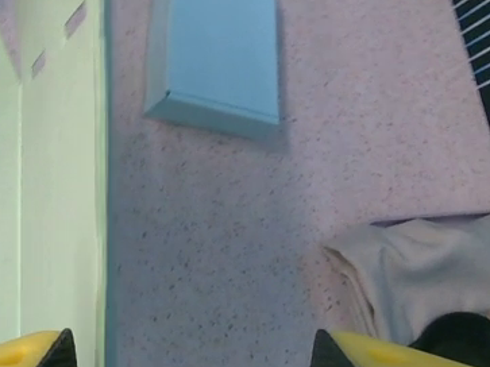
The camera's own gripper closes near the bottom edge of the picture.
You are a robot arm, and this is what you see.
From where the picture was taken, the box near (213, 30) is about 17.7 inches away.
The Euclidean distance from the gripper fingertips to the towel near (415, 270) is 15.8 inches.
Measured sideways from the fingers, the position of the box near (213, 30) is 0.8 inches to the right.
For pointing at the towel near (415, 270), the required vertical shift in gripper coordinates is down.
